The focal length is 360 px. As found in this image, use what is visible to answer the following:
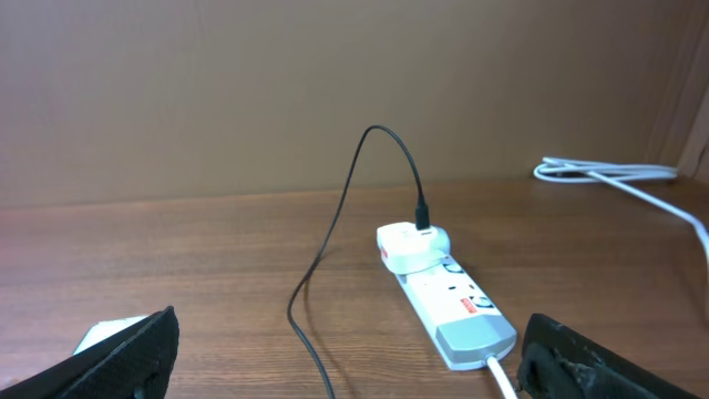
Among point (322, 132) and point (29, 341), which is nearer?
point (29, 341)

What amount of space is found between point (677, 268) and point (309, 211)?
0.46 meters

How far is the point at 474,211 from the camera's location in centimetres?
53.4

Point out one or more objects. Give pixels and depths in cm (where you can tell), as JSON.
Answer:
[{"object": "cable", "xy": [329, 238]}, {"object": "adapter", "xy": [412, 246], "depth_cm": 36.0}, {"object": "strip", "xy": [456, 310], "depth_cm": 31.7}]

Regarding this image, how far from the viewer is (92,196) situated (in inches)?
25.84

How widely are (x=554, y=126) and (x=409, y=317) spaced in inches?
17.77

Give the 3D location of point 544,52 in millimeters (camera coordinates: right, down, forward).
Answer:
(300, -227, 553)

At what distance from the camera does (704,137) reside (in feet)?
1.80

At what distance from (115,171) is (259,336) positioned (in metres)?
0.48

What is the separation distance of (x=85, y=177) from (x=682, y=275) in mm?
876

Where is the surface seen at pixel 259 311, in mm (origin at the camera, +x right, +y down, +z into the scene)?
(-94, 117, 370)

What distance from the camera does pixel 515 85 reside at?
0.57 meters

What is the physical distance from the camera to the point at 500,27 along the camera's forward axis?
538 mm

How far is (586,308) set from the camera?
1.121 ft

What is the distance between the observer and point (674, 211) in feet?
1.59

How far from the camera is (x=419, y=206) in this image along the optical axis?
1.222 feet

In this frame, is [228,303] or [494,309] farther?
[228,303]

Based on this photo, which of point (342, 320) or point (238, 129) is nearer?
point (342, 320)
